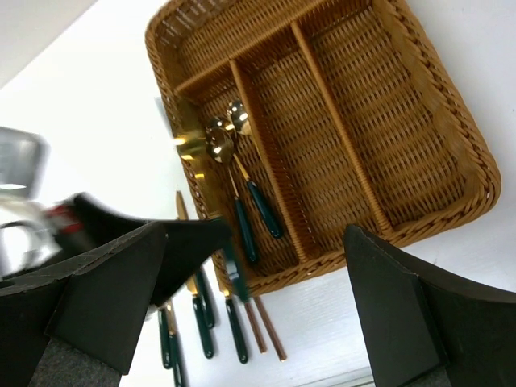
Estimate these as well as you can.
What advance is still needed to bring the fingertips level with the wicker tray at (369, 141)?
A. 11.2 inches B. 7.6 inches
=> B.
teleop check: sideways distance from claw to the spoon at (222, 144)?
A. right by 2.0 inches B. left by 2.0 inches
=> B.
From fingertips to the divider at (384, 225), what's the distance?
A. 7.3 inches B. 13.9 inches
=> A.
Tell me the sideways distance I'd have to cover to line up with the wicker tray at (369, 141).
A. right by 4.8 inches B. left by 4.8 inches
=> A.
